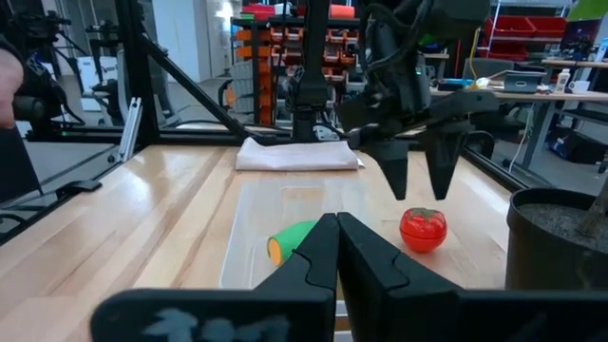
Does a 3 cm opening suffice to grasp the tomato @ (423, 229) across its width? (Y/N) Answer: N
